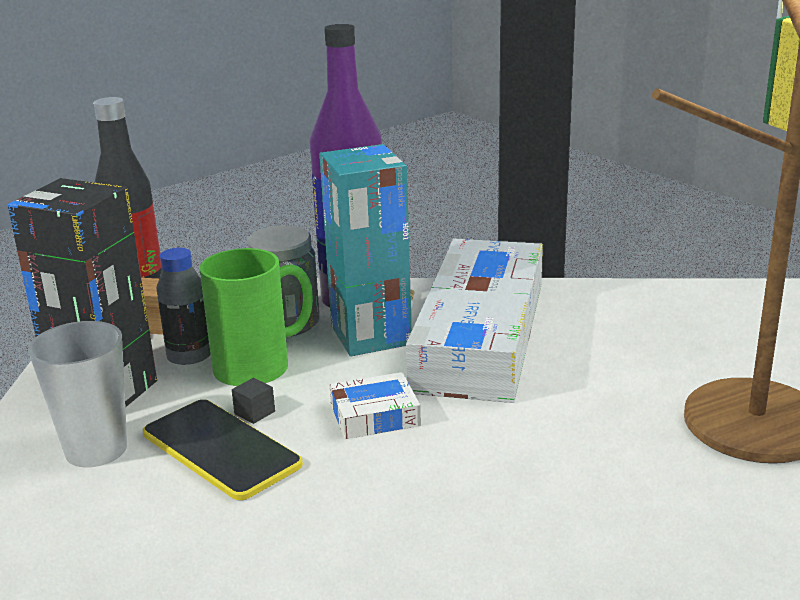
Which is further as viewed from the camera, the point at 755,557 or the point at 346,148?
the point at 346,148

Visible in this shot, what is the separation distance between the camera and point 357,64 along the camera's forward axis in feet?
14.660

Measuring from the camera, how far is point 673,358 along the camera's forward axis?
1.034 meters

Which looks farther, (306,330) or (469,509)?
(306,330)

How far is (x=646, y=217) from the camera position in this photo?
365.4cm

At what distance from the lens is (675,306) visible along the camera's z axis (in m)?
1.134

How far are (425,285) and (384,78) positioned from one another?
11.537ft

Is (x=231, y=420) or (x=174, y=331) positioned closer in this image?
(x=231, y=420)

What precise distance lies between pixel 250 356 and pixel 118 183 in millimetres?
257

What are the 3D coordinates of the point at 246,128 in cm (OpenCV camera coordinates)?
(-62.1, -69.4, 423.1)

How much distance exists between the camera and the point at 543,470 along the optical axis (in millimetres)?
875

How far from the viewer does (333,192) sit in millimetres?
1002

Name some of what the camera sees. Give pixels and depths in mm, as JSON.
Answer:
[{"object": "box", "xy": [476, 321], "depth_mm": 1000}, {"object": "mug", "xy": [249, 314], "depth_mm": 979}]

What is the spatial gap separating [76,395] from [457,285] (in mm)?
400

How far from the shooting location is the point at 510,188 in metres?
2.829

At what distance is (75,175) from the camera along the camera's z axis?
3843 mm

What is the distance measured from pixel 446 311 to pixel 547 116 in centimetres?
181.3

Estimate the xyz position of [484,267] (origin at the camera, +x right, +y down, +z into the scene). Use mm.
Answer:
(90, -35, 1110)
